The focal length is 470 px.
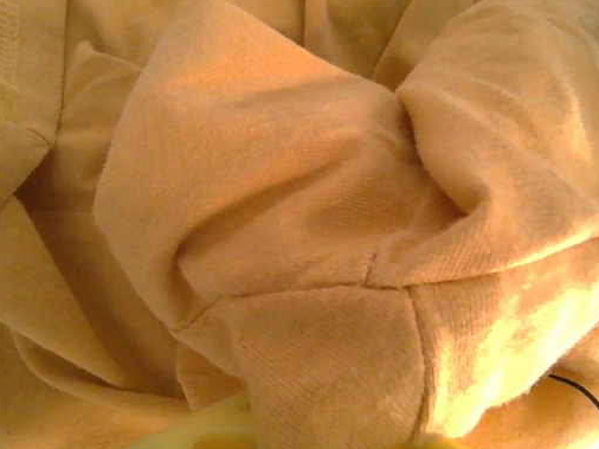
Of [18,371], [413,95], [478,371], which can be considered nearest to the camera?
[478,371]

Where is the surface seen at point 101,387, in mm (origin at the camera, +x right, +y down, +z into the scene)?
(-61, 50, 140)

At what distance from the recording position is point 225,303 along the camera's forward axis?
0.243 feet

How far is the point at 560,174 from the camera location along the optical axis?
88 millimetres

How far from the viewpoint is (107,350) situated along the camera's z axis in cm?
14.4

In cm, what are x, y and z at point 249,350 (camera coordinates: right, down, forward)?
(-0.7, 1.8, 6.6)

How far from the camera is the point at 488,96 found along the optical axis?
93mm

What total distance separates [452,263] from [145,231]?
0.05 meters

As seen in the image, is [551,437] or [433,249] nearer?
[433,249]

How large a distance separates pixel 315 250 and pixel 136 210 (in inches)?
1.36

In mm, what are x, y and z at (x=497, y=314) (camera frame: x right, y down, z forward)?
(27, 12, 64)

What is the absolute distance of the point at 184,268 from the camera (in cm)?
8.0

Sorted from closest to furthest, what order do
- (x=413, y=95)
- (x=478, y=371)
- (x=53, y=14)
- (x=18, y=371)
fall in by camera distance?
1. (x=478, y=371)
2. (x=413, y=95)
3. (x=18, y=371)
4. (x=53, y=14)

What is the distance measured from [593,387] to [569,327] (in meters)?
0.04

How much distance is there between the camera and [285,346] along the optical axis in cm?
6.4

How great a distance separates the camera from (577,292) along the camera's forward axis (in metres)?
0.07

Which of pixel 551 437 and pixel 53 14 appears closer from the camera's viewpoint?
pixel 551 437

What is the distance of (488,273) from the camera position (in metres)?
0.07

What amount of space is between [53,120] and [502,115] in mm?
135

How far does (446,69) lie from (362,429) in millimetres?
81

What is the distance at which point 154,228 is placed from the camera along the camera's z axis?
3.23 inches

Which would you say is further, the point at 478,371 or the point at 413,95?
the point at 413,95
